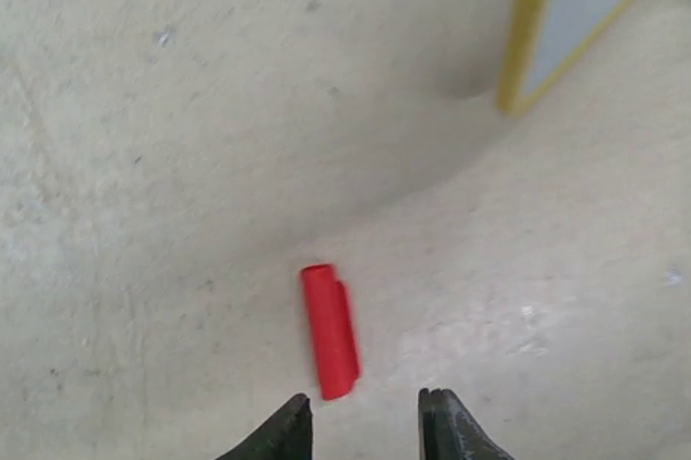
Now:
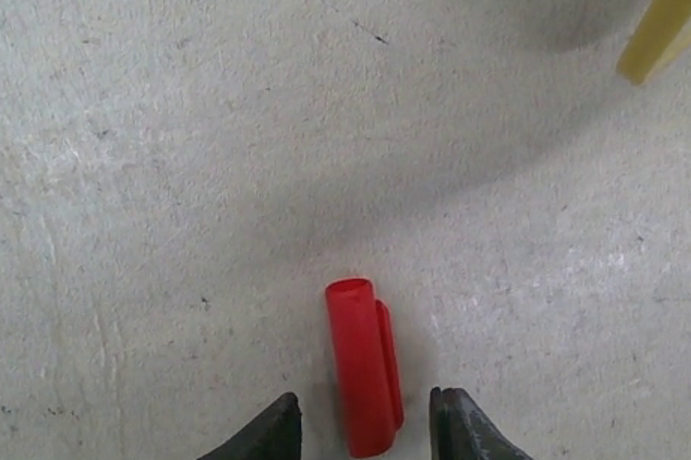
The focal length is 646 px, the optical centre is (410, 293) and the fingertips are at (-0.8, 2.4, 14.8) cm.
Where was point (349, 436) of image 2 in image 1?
[319, 385]
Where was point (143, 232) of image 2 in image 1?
[164, 232]
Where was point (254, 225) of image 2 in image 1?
[246, 225]
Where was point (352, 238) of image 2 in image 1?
[319, 234]
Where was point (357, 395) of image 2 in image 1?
[325, 354]
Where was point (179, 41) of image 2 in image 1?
[192, 94]
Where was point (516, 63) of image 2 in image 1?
[430, 107]
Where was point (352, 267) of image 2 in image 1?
[319, 255]
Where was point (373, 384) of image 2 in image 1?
[338, 346]
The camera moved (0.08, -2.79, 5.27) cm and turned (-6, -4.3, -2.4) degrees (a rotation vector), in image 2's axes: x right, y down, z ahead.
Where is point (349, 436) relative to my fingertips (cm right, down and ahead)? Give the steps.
Same point in image 1: (319, 385)
Lens distortion: small
Corrected for the turn = (319, 385) rotated by (6, 4.3, 2.4) degrees = (366, 313)
Shift in y = 313 − 436 = -123 px
Pixels from centre = 313 − 293 = 20 px
Depth = (focal length × move down − pixels from centre × move ahead) ÷ shift = (646 × (-2.79) − 20 × 5.27) ÷ (-123) = (-1802.34 − 105.4) ÷ (-123) = -1907.74 ÷ (-123) = 15.5 cm
Right of the camera = (x − centre x) × depth ÷ focal length = (349 − 410) × 15.5 ÷ 646 = -1.5 cm
Down from the camera = (y − centre y) × depth ÷ focal length = (436 − 293) × 15.5 ÷ 646 = 3.4 cm
Offset = (right, down, depth) − fingertips = (-1.5, 3.4, 15.5) − (-0.8, 2.4, 14.8) = (-0.7, 1.0, 0.7) cm
If I closed now, would that point be between the fingertips? maybe
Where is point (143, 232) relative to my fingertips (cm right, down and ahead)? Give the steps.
Same point in image 1: (164, 232)
Lens distortion: small
Corrected for the turn = (164, 232) rotated by (6, 4.3, 2.4) degrees = (219, 156)
Shift in x = 219 − 143 = 76 px
Pixels from centre = 219 − 410 = -191 px
Depth = (focal length × move right − pixels from centre × move ahead) ÷ shift = (646 × 0.08 − (-191) × 5.27) ÷ 76 = (51.68 − (-1006.57)) ÷ 76 = 1058.25 ÷ 76 = 13.9 cm
Right of the camera = (x − centre x) × depth ÷ focal length = (143 − 410) × 13.9 ÷ 646 = -5.7 cm
Down from the camera = (y − centre y) × depth ÷ focal length = (232 − 293) × 13.9 ÷ 646 = -1.3 cm
Offset = (right, down, depth) − fingertips = (-5.7, -1.3, 13.9) − (-0.8, 2.4, 14.8) = (-4.9, -3.7, -0.9) cm
If I closed now, would that point be between the fingertips? no
